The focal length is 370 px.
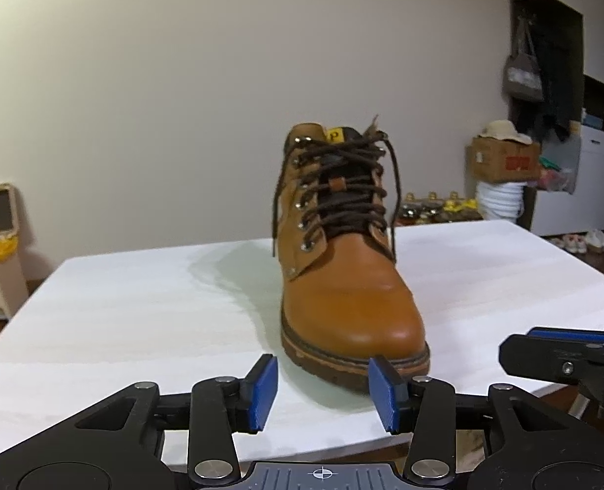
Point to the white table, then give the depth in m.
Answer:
[124,304], 0.425 m

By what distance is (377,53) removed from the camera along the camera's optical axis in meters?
1.916

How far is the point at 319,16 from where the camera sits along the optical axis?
1773 millimetres

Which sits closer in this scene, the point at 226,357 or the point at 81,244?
the point at 226,357

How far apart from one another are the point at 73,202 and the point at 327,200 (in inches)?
79.23

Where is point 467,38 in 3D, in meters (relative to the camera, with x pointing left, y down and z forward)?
(-1.036, -1.362, 1.967)

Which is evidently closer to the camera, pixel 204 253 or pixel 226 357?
pixel 226 357

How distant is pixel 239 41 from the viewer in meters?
1.748

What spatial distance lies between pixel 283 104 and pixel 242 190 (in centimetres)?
52.5

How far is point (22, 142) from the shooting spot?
1.640 metres

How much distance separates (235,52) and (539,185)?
207.8 cm

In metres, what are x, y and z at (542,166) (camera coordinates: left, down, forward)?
(-1.680, -0.591, 2.195)

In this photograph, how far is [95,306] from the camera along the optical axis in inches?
16.43

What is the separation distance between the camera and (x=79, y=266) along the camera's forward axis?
526 millimetres

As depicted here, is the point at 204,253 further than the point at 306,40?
No

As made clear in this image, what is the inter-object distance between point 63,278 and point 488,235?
71.3cm

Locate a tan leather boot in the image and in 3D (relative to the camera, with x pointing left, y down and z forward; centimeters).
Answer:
[350, 294], at (-4.0, 4.0, 30.4)

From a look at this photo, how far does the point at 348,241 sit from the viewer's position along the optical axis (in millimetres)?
346

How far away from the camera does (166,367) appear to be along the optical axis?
1.040 feet
